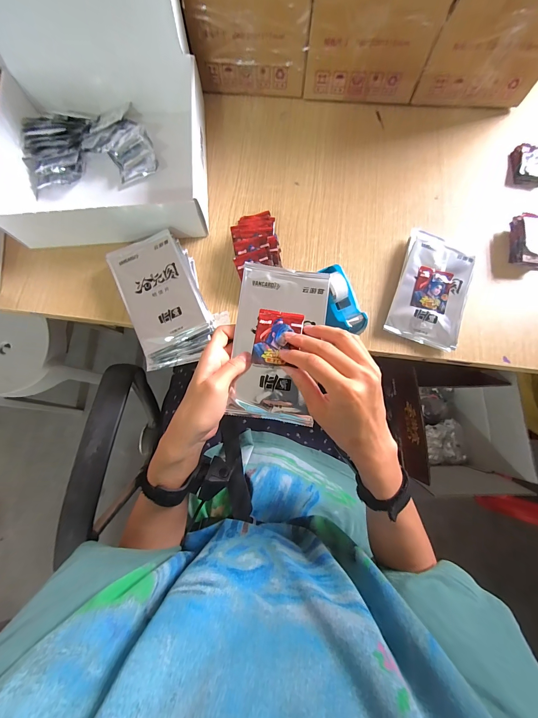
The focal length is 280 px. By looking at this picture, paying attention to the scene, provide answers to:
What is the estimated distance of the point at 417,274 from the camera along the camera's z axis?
451 mm

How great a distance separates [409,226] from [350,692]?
585 millimetres

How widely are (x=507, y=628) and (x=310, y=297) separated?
0.417 m

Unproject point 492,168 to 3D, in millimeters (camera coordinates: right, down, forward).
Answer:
(404, -344, 512)

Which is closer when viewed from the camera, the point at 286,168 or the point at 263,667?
the point at 263,667

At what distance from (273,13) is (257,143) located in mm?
162

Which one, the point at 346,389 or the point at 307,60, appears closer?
the point at 346,389

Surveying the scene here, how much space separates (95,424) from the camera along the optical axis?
45.8 cm

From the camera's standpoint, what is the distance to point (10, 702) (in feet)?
0.556

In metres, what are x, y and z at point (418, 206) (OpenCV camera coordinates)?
(0.265, -0.270, 0.502)

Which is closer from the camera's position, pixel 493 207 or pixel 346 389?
pixel 346 389

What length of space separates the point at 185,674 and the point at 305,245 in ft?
1.722

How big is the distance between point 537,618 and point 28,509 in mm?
2004

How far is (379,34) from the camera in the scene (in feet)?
1.457

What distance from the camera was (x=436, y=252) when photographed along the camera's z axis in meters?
0.455

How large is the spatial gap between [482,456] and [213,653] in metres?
1.109

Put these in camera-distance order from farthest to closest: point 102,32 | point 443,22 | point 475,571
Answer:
point 475,571 > point 102,32 > point 443,22

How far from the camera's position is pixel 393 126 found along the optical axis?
0.533 meters

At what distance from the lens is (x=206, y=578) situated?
278 mm

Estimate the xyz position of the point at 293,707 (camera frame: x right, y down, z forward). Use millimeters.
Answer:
(17, 248, 202)

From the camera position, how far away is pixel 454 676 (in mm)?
221

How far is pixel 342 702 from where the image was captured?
0.683ft

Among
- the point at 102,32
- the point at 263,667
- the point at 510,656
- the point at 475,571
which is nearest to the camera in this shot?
the point at 263,667
